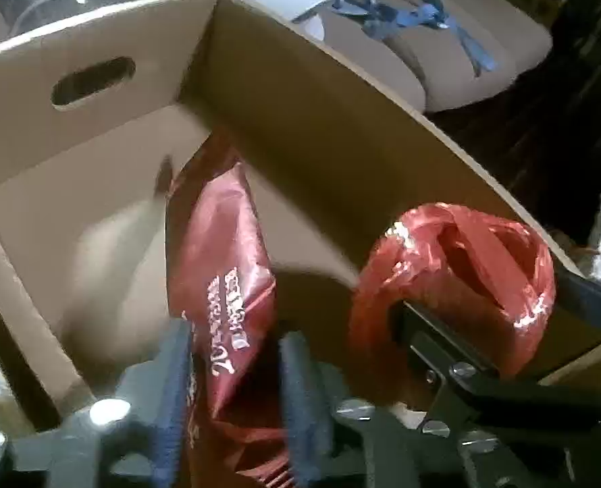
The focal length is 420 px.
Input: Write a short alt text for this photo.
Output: A robot gripper reaches towards a shiny red packet in an open cardboard box.
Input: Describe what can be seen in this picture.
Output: Dark gripper fingers are around a red packet with pale printing inside a cardboard box, with a shiny red roll-like item to the right and a beige cushioned surface beyond the box.
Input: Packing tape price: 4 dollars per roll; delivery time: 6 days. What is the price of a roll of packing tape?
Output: 4 dollars
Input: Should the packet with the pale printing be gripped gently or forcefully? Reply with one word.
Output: Gently
Input: The surface at (117, 227): more than 52 centimetres from the lens or not?
Output: no
